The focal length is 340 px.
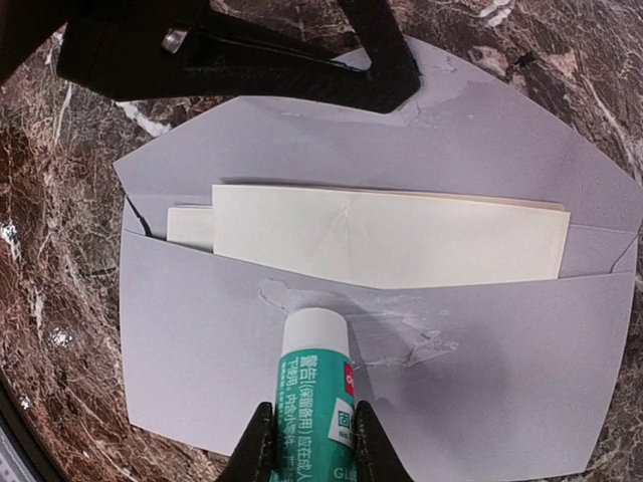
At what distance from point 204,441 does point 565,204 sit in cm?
17.8

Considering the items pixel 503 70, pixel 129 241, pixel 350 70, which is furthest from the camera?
pixel 129 241

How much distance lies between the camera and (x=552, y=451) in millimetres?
106

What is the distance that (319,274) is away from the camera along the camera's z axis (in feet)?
0.395

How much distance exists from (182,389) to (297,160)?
0.106 metres

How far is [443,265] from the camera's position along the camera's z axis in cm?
11.3

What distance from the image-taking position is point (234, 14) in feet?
0.416

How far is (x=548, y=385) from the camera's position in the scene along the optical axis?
0.107 metres

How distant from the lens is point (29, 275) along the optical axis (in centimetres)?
15.1

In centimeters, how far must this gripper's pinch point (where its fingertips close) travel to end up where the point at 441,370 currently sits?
5.2

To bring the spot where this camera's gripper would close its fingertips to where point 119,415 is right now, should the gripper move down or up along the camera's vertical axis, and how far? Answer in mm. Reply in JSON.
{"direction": "down", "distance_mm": 36}

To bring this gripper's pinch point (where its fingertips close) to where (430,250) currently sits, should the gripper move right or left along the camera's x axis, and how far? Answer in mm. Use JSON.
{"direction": "right", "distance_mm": 40}

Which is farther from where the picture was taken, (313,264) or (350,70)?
(313,264)

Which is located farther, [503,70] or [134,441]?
[134,441]

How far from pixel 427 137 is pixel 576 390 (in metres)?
0.120

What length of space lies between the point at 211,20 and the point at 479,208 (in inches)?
4.05

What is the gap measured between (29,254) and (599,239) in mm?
277

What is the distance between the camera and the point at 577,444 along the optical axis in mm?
104

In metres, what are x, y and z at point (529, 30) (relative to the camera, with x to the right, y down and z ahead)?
(0.091, -0.088, 0.105)

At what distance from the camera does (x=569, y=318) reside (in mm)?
106

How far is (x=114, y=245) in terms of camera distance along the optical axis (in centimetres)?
13.8

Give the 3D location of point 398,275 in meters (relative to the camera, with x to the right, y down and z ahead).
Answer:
(0.030, 0.012, 0.116)

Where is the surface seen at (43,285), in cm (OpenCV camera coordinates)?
(-14.7, 2.4, 14.8)

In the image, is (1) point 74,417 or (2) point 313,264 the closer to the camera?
(2) point 313,264

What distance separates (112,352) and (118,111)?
4.51 inches

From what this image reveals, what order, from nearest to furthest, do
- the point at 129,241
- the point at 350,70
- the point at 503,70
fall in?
the point at 350,70 → the point at 503,70 → the point at 129,241

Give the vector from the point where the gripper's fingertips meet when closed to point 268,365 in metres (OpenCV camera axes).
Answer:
(-0.017, -0.005, 0.031)
